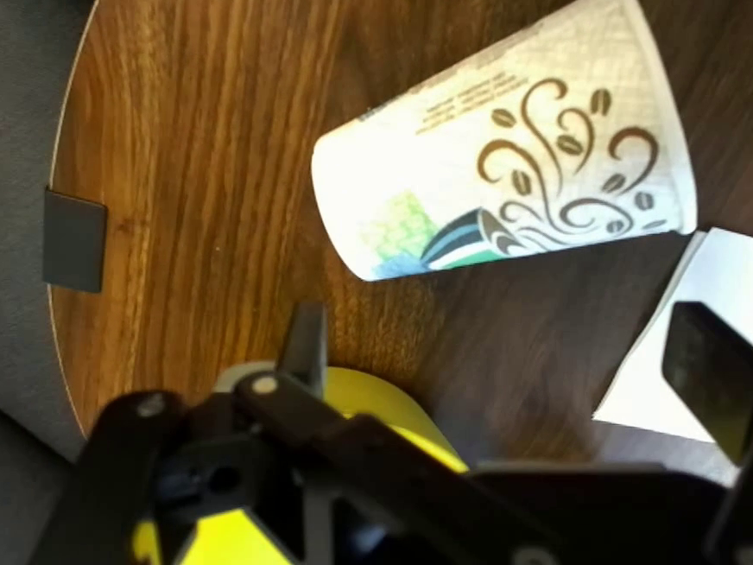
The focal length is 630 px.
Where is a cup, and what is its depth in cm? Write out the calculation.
Pixel: (508, 149)
Edge pixels: (318, 207), (673, 97)
Apparent size = √((673 - 318)² + (207 - 97)²) = 372 px
Physical size ≈ 11.4 cm
Distance = focal length × physical size / apparent size = 630 × 11.4 / 372 = 19.3 cm
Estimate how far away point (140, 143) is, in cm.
27.4
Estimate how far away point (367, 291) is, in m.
0.311
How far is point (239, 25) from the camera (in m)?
0.247
